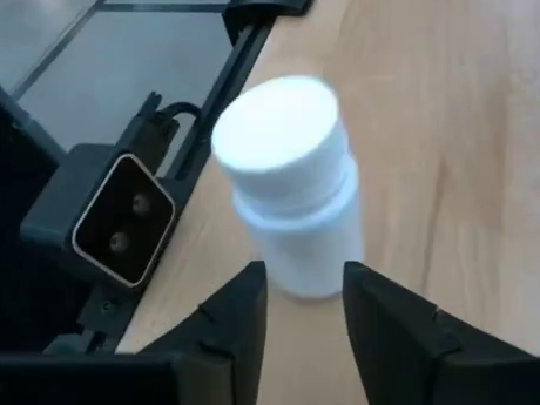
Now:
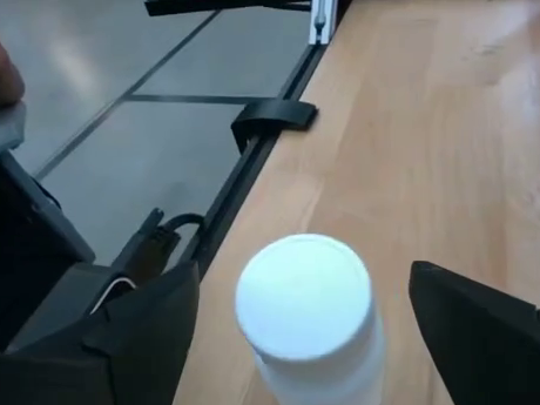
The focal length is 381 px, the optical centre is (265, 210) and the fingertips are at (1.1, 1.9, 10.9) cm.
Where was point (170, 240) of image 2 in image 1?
[170, 126]
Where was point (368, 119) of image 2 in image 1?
[369, 0]
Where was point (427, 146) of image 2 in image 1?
[432, 26]
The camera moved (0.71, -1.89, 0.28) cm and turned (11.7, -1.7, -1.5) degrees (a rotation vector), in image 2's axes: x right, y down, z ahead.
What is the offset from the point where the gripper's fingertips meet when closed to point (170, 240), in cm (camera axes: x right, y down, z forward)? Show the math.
Match in image 1: (170, 126)
Lens distortion: small
Corrected for the turn = (170, 126) rotated by (-11.7, 1.7, 1.5) degrees = (185, 203)
Shift in y = 203 - 240 = -37 px
Pixels from centre = 203 - 210 = -7 px
Depth = (focal length * move down - pixels from centre * move ahead) / shift = (381 * (-1.89) - (-7) * 0.28) / (-37) = (-720.09 - (-1.96)) / (-37) = -718.13 / (-37) = 19.4 cm
Right of the camera = (x - centre x) * depth / focal length = (170 - 265) * 19.4 / 381 = -4.8 cm
Down from the camera = (y - centre y) * depth / focal length = (240 - 210) * 19.4 / 381 = 1.5 cm
Offset = (right, down, depth) - fingertips = (-4.8, 1.5, 19.4) - (1.1, 1.9, 10.9) = (-5.9, -0.4, 8.5) cm
If I closed now, would that point be between the fingertips? no
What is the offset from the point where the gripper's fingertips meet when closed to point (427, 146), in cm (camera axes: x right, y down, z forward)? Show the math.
Match in image 1: (432, 26)
Lens distortion: small
Corrected for the turn = (432, 26) rotated by (-11.7, 1.7, 1.5) degrees = (437, 117)
Shift in y = 117 - 146 = -29 px
Pixels from centre = 117 - 210 = -93 px
Depth = (focal length * move down - pixels from centre * move ahead) / shift = (381 * (-1.89) - (-93) * 0.28) / (-29) = (-720.09 - (-26.04)) / (-29) = -694.05 / (-29) = 23.9 cm
Right of the camera = (x - centre x) * depth / focal length = (427 - 265) * 23.9 / 381 = 10.2 cm
Down from the camera = (y - centre y) * depth / focal length = (146 - 210) * 23.9 / 381 = -4.0 cm
Offset = (right, down, depth) - fingertips = (10.2, -4.0, 23.9) - (1.1, 1.9, 10.9) = (9.1, -5.9, 13.0) cm
If I closed now, would that point be between the fingertips? no
